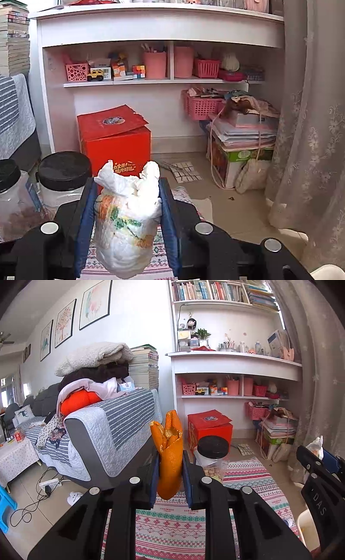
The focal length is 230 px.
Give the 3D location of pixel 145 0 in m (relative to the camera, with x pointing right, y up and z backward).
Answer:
(-0.095, 0.610, -0.883)

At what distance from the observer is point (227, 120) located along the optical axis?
37.53 inches

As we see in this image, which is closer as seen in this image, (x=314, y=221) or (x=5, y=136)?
(x=314, y=221)

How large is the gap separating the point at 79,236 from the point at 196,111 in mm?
1033

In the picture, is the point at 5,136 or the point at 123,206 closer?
the point at 123,206

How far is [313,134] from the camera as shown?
23.85 inches

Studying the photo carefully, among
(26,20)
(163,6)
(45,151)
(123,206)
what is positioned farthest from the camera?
(45,151)

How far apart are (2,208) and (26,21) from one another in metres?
0.963

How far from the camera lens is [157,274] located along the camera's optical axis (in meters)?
0.349

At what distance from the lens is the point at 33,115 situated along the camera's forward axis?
1049 millimetres

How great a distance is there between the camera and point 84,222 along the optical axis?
84mm

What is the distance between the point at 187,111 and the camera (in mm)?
1168

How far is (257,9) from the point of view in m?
0.673

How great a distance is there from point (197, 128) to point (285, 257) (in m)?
1.268

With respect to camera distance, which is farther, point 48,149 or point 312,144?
point 48,149

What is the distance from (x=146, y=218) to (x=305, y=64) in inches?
29.04

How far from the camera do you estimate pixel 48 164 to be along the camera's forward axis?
340 mm

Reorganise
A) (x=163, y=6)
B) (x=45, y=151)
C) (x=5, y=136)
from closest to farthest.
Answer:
1. (x=163, y=6)
2. (x=5, y=136)
3. (x=45, y=151)

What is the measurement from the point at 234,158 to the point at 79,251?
93.7 cm

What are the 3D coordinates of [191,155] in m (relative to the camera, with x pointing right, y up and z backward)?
(0.109, -0.085, -1.324)

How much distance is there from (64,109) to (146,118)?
0.461 m

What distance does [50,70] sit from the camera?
73.2cm

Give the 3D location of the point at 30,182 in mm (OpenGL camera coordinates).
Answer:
(-269, -87, -382)
